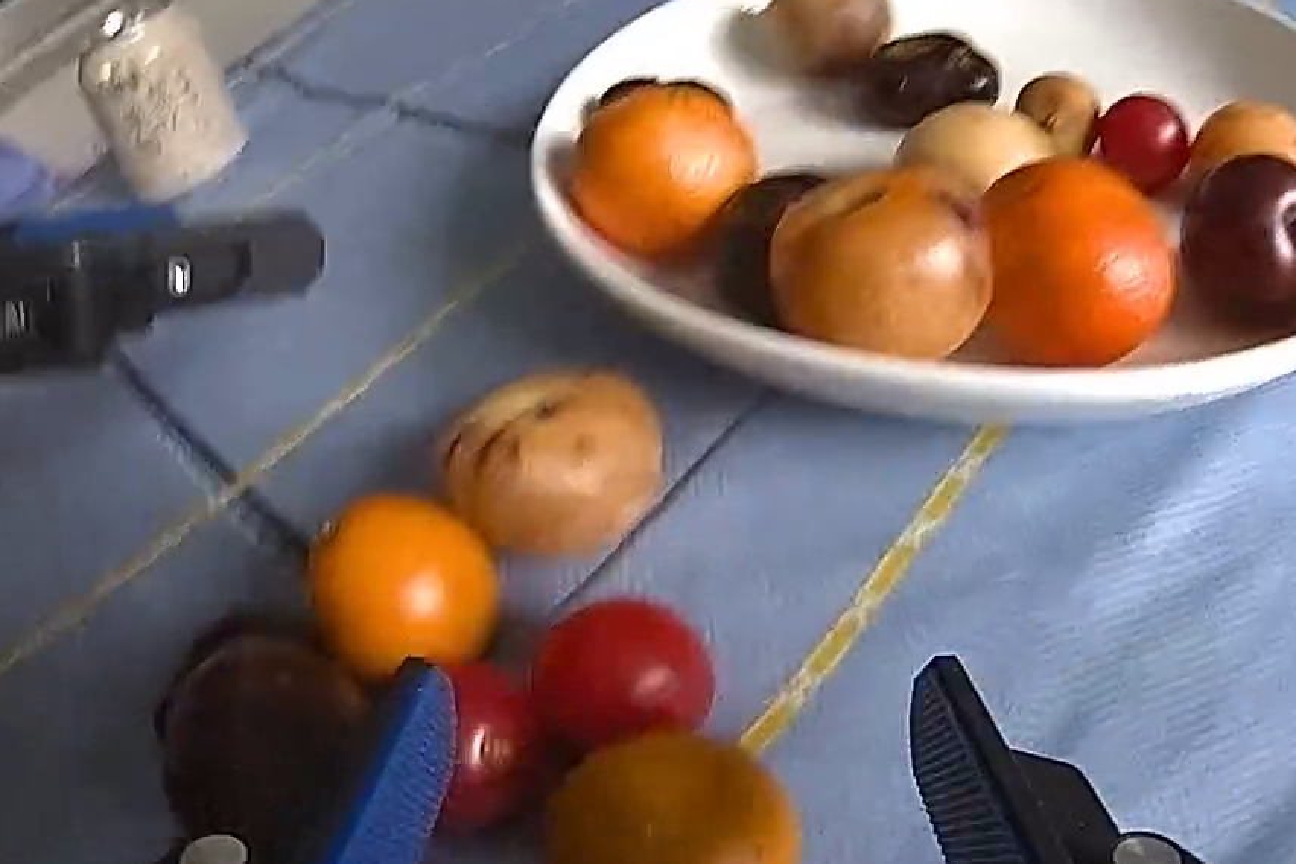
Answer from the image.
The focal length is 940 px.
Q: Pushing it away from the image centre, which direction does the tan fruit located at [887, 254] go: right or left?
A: right
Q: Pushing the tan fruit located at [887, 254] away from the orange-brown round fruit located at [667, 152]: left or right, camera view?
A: right
